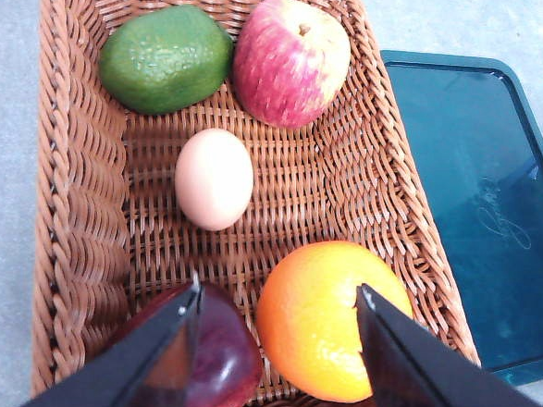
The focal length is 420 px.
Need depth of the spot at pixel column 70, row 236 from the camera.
I'd say 0.183 m.

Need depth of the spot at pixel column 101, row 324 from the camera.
I'd say 0.196 m.

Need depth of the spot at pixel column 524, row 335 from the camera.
I'd say 0.297 m.

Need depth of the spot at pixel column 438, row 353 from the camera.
I'd say 0.087 m.

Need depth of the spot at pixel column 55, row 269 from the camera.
I'd say 0.174 m.

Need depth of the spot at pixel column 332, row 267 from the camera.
I'd say 0.203 m.

